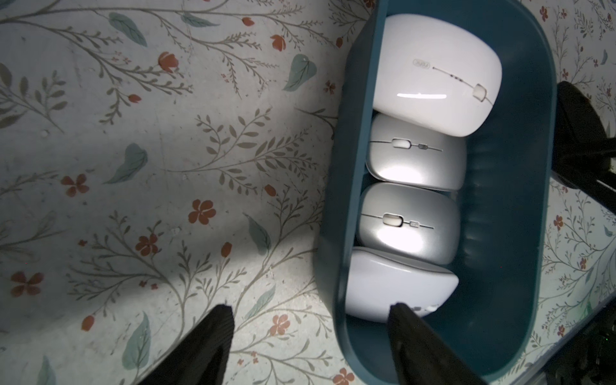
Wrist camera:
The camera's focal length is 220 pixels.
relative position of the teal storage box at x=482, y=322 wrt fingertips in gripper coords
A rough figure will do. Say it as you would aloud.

right: fourteen centimetres, down: seven centimetres and forward: four centimetres

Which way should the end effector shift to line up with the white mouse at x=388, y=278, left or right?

right

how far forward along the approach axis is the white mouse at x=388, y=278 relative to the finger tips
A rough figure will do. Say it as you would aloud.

four centimetres

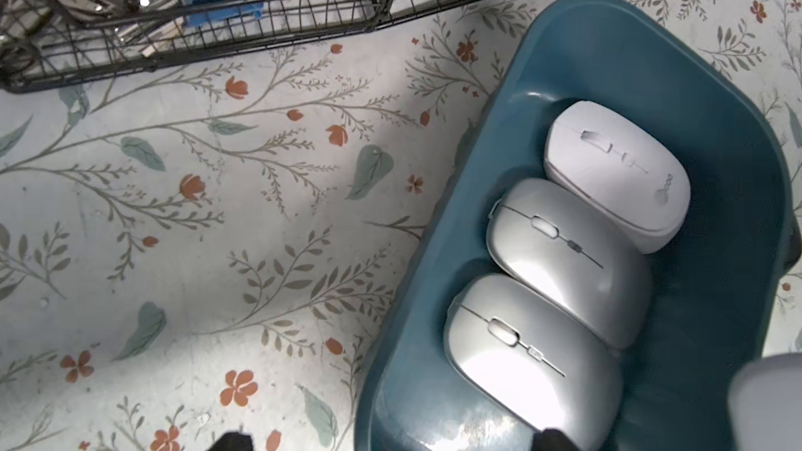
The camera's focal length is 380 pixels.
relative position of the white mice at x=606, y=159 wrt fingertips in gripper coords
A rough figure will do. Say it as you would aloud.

right: twelve centimetres, up: two centimetres and forward: fifteen centimetres

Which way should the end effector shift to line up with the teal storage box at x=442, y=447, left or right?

right

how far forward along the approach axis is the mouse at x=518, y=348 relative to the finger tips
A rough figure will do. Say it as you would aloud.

nine centimetres

